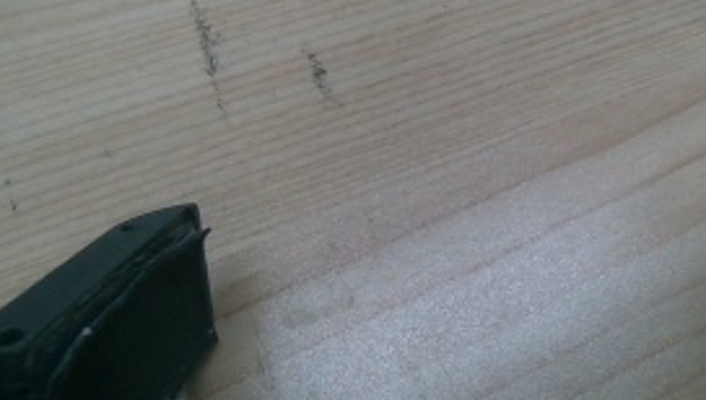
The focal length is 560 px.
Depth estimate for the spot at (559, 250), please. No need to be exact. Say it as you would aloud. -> Ten centimetres.
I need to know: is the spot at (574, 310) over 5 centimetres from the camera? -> Yes.
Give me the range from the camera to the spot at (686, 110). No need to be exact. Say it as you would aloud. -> Eleven centimetres.
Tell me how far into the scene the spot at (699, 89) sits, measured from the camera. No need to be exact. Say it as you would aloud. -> Eleven centimetres.
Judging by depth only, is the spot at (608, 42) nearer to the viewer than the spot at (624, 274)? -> No.
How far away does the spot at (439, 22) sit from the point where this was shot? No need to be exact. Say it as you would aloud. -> Thirteen centimetres.
